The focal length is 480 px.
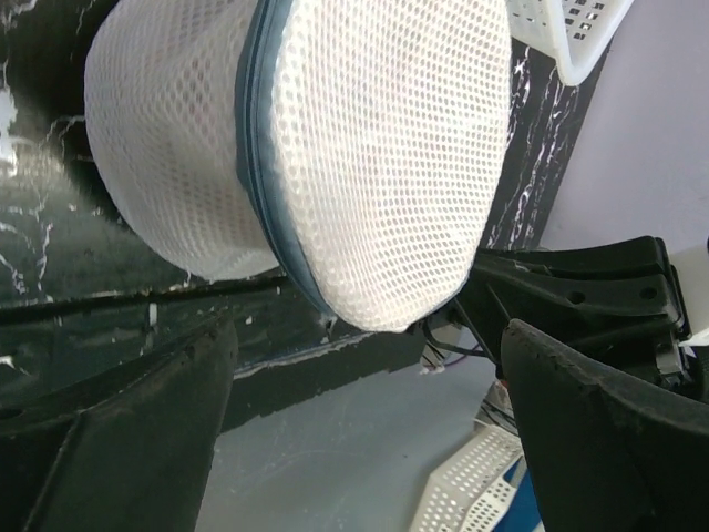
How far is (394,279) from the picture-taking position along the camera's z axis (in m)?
0.19

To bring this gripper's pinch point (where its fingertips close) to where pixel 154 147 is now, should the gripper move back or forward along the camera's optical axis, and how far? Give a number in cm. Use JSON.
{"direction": "forward", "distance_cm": 2.0}

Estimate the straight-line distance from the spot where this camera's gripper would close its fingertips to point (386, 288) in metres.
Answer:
0.04

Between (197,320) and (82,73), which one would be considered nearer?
(82,73)

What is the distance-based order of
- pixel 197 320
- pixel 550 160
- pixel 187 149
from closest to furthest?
pixel 187 149
pixel 197 320
pixel 550 160

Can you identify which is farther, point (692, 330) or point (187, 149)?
point (692, 330)

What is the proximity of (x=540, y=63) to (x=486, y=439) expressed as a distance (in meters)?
0.65

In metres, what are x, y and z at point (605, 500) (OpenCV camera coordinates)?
(0.044, 0.041, 0.081)

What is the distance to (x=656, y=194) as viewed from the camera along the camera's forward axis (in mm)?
671

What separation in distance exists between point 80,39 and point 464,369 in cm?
63.0

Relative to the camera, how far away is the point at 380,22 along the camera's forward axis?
0.525ft

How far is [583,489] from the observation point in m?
0.09

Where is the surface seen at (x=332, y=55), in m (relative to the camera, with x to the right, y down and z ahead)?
(-0.006, -0.064, 0.146)

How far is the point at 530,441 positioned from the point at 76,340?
0.24 meters

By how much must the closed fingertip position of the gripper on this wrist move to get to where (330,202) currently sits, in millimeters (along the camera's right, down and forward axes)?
(-12, -40, 11)

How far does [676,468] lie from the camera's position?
0.202 ft

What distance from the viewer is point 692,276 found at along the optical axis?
9.50 inches

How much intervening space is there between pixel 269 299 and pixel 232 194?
0.21 metres

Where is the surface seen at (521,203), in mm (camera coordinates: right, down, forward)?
(222, -83, 629)

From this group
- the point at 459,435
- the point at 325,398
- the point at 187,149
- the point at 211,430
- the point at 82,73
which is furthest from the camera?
the point at 459,435

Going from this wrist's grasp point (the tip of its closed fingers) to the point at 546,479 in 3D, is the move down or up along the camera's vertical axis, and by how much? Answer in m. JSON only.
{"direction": "down", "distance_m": 0.031}

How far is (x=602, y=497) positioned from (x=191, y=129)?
0.14 meters

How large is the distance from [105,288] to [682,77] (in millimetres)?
754

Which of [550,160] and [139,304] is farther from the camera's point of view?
[550,160]

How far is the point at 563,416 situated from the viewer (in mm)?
99

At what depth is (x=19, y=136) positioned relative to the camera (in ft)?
0.69

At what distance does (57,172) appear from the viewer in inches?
8.84
